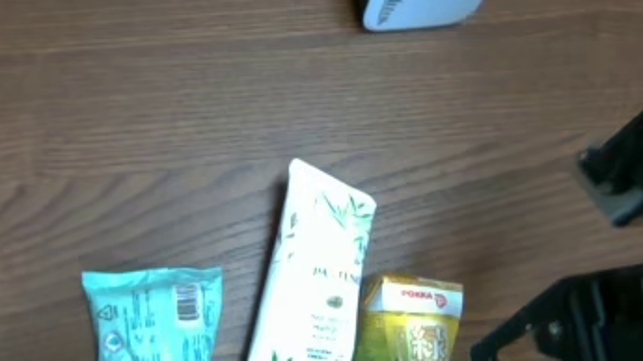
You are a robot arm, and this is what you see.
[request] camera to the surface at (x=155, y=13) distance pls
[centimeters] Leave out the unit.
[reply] 42.9
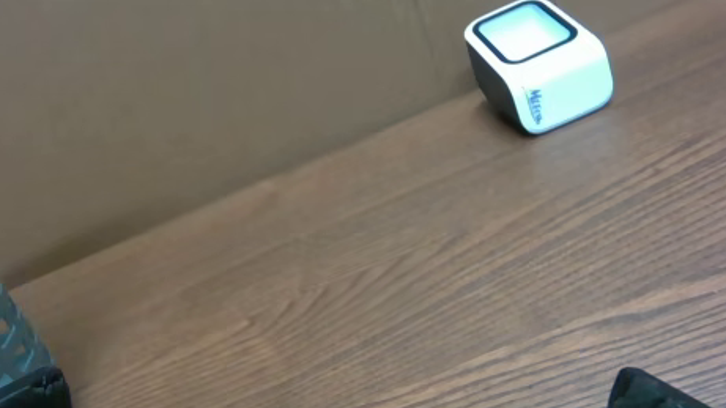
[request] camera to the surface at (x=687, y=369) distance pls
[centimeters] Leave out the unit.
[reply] 25.2
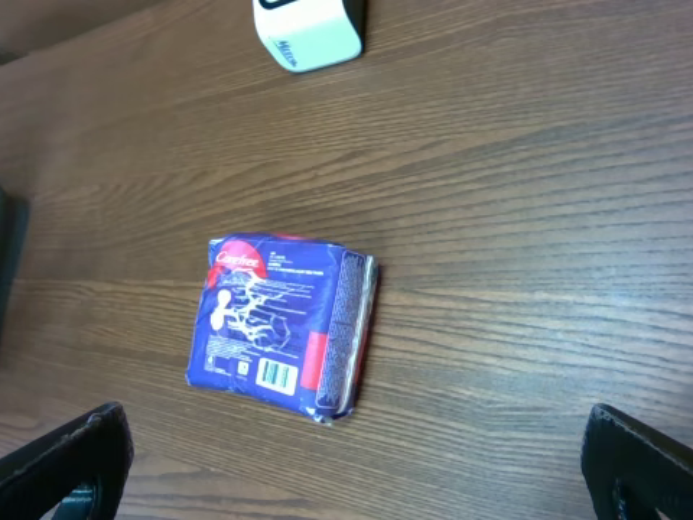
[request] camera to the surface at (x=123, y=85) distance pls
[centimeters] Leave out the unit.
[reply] 61.8
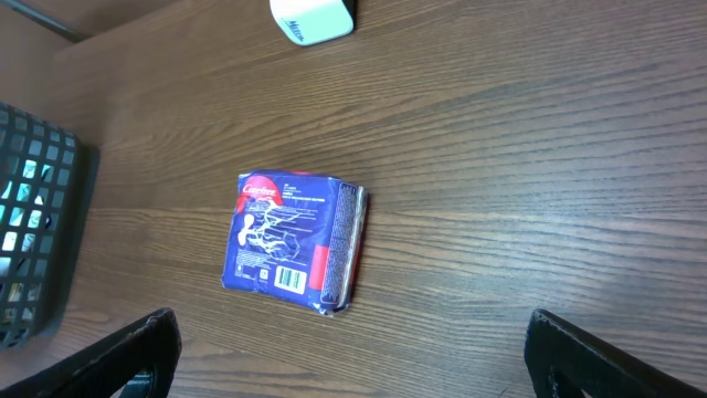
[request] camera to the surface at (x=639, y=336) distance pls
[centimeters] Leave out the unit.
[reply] 24.5
